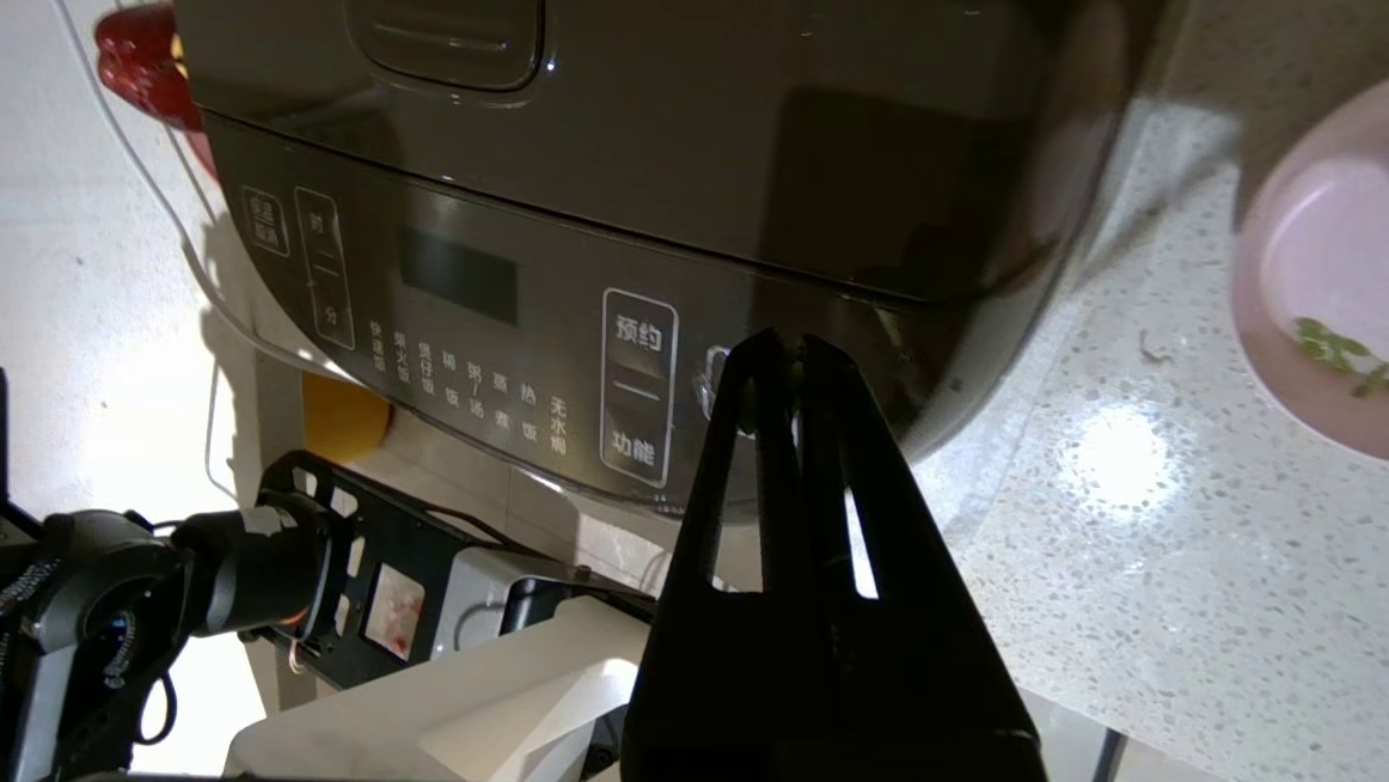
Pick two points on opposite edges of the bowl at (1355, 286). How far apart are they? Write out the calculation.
True span: about 11.2 cm
Edges: (1355, 97), (1355, 450)
Apparent span = 450 - 97 = 353 px
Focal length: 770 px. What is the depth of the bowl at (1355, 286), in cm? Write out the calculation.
Distance = focal length * true span / apparent span = 770 * 11.2 / 353 = 24.4 cm
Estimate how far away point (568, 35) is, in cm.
14.2
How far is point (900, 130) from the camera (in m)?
0.115
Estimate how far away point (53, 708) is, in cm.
43.4
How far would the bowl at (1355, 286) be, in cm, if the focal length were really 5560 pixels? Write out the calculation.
Distance = focal length * true span / apparent span = 5560 * 11.2 / 353 = 176.4 cm
